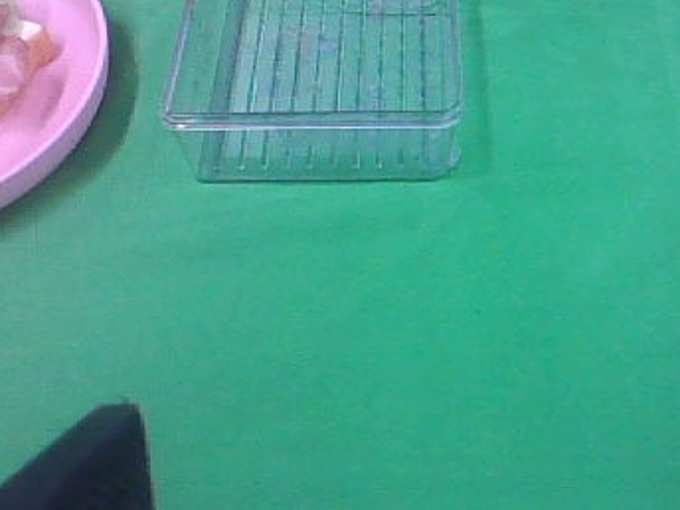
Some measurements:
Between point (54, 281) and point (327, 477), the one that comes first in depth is point (327, 477).
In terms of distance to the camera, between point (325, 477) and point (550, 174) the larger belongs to point (550, 174).
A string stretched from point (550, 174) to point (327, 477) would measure 18 cm.
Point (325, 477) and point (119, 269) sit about 13 cm from each other.
